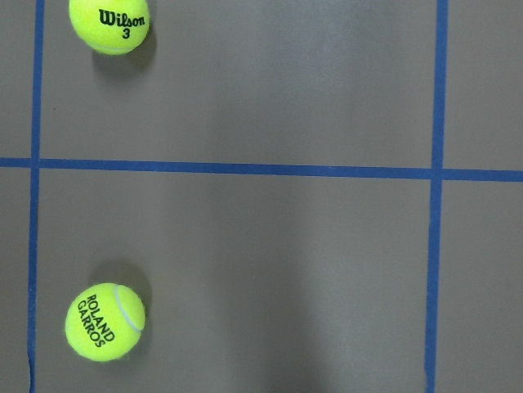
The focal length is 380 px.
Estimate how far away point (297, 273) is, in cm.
36.3
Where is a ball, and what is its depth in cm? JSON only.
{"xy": [106, 315], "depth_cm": 32.5}
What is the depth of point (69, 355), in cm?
39.8
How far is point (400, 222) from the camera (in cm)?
34.9
